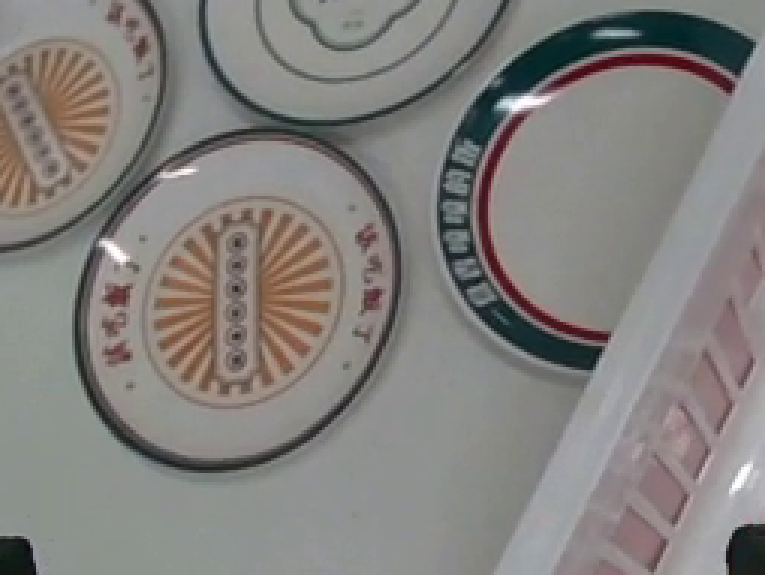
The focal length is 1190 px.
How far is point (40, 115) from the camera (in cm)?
67.4
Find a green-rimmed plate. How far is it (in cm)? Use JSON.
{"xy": [573, 155], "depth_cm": 55.7}
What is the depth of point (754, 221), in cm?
39.8
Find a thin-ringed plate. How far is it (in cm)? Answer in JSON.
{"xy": [31, 109], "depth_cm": 67.6}
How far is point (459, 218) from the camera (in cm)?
56.0
